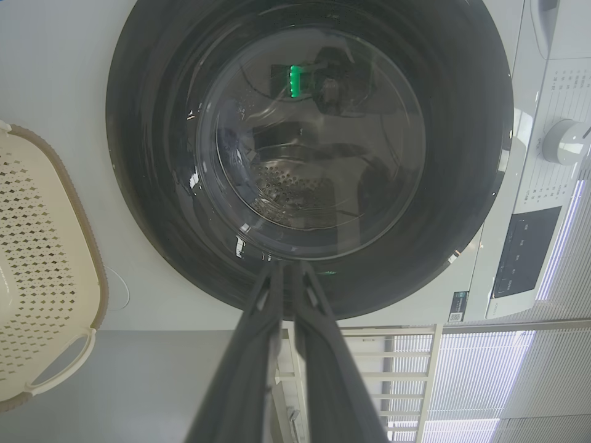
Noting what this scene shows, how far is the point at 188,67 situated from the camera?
342 millimetres

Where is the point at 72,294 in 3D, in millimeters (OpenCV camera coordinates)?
(-336, 111, 442)

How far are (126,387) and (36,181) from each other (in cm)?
51.5

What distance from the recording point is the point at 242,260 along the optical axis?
17.30 inches

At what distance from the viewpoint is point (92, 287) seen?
1.452 ft

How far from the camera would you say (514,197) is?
39.8 centimetres

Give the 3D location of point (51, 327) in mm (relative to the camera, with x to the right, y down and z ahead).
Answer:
(-349, 152, 411)

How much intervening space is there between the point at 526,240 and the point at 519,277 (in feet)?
0.22

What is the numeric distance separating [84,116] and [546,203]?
0.63 meters

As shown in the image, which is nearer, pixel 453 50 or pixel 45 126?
pixel 453 50

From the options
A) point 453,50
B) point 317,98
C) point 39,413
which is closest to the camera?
point 453,50

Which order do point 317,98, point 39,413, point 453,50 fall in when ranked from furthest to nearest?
point 39,413
point 317,98
point 453,50

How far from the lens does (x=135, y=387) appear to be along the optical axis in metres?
0.69

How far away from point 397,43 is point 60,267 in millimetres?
542

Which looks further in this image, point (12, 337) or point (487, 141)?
point (12, 337)

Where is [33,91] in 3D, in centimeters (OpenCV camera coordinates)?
(-33.5, -16.7, 37.8)

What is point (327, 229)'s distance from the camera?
0.44m

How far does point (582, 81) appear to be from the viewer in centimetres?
34.1

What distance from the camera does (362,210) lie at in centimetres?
42.0

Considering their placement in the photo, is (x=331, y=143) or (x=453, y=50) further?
(x=331, y=143)

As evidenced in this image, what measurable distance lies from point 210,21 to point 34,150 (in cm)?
27.1

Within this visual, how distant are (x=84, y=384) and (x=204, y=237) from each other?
1.381 ft

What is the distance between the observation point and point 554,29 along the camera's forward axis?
0.32 meters
